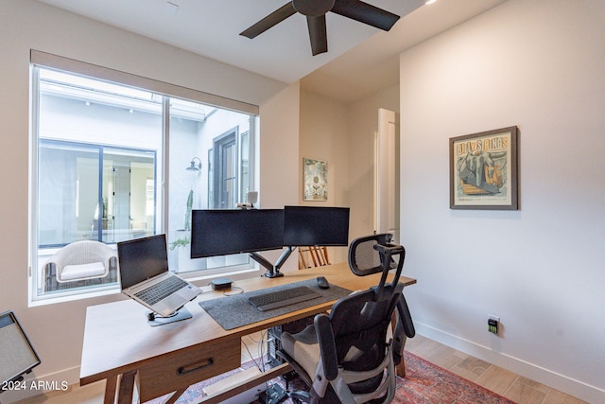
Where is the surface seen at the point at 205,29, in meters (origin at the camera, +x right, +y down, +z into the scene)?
(-0.79, -1.41, 2.19)

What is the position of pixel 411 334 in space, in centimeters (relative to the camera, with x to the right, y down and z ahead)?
(60, 72, 146)

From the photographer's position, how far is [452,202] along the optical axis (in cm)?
248

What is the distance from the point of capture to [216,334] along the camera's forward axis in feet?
3.87

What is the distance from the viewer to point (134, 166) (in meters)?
2.80

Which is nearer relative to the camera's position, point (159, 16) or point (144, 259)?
point (144, 259)

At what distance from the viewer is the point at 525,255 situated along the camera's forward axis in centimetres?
206

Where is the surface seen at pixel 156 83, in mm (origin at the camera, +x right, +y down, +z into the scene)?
(-1285, -1040, 2354)

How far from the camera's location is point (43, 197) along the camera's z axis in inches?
85.4

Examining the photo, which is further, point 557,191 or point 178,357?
point 557,191

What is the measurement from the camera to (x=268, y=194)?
299 centimetres

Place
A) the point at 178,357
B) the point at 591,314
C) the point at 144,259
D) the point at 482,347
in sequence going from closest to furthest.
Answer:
the point at 178,357
the point at 144,259
the point at 591,314
the point at 482,347

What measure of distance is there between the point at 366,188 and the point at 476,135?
182 centimetres

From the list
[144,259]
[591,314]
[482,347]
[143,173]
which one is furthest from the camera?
[143,173]

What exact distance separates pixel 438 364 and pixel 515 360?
0.57 metres

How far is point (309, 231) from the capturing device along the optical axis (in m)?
2.07

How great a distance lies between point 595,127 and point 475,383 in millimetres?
1968

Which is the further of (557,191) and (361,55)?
(361,55)

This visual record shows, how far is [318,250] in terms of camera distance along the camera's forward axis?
3359mm

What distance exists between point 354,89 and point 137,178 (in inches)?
117

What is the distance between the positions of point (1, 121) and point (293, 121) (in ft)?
7.90

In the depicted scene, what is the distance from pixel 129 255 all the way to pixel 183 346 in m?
0.51

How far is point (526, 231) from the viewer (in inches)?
81.1
